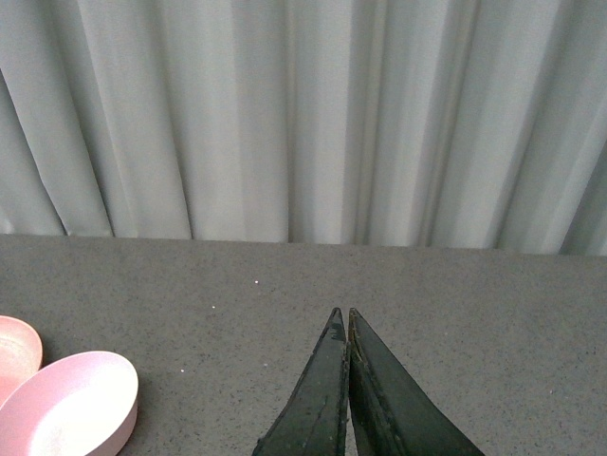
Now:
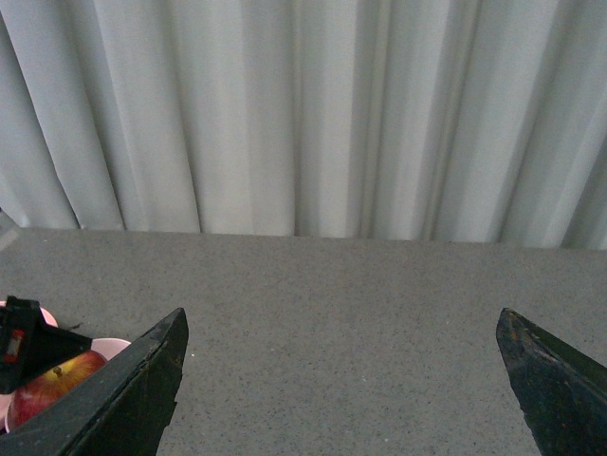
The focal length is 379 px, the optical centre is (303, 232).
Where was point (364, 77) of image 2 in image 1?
[360, 79]
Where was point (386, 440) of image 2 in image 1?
out of view
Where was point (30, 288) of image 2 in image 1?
[13, 299]
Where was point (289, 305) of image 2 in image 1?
[283, 316]
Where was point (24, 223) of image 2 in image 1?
[8, 230]
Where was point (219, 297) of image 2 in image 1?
[210, 308]
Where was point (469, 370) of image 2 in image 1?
[469, 385]
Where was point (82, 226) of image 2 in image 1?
[68, 233]
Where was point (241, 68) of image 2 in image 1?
[232, 70]
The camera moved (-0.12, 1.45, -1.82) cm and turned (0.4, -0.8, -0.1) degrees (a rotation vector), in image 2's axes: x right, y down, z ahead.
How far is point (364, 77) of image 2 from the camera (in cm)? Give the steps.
Match in image 1: (360, 79)
Lens distortion: small
Without the rotation = (360, 79) rotated by (-0.4, 0.8, 0.1) degrees = (366, 82)
Parallax in y = 82 - 77 = 5 px, too small to triangulate
Depth by eye: about 55.4 cm
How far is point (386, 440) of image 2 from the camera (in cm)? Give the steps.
Match in image 1: out of view, so can't triangulate
Depth by eye: about 36.7 cm
